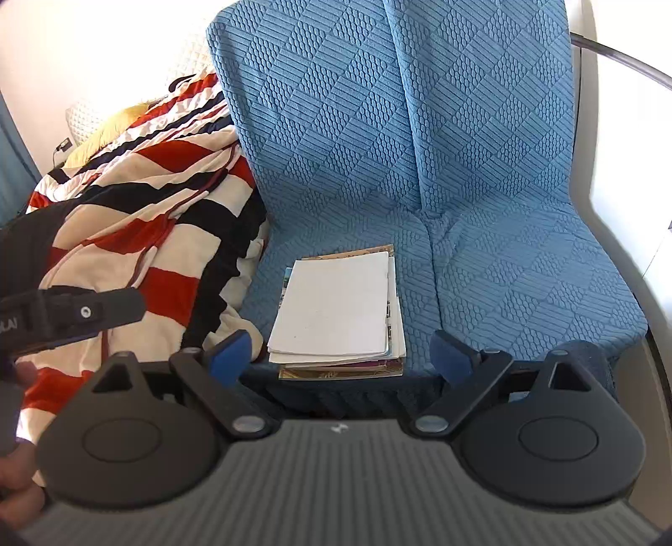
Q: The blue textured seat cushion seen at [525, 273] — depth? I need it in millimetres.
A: Around 461 millimetres
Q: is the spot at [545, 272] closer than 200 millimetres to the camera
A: No
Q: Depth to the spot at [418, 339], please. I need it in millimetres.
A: Around 432 millimetres
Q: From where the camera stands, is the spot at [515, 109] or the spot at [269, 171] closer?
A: The spot at [515, 109]
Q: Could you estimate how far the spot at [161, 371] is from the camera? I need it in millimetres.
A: Around 76 millimetres
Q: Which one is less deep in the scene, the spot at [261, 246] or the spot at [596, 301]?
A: The spot at [596, 301]
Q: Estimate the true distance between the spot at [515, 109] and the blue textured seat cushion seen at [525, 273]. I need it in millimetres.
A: Around 299 millimetres
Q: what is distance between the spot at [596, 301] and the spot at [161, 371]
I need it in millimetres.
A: Around 562 millimetres
